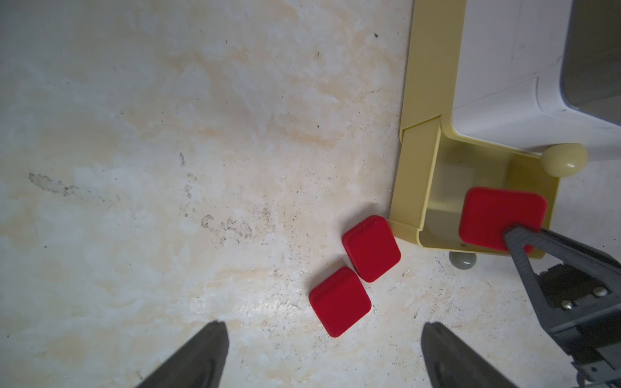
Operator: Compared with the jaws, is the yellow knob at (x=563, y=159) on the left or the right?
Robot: Right.
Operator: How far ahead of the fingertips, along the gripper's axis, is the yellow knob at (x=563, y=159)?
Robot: Approx. 4.7 inches.
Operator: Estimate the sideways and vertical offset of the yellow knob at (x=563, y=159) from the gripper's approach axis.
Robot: Right by 8.2 inches / up by 1.5 inches.
